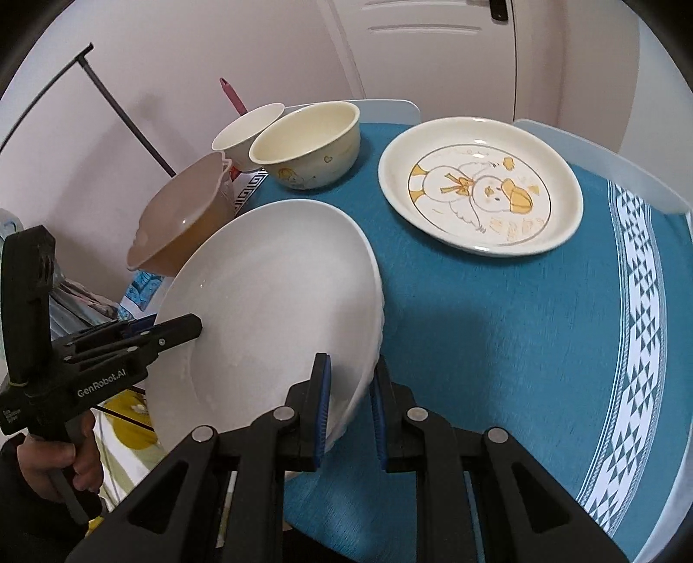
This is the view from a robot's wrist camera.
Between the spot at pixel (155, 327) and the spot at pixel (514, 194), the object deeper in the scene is the spot at pixel (514, 194).
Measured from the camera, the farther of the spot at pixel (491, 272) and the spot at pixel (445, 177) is the spot at pixel (445, 177).
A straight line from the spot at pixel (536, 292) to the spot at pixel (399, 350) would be eleven centimetres long.
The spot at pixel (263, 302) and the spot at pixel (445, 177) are eighteen centimetres apart.
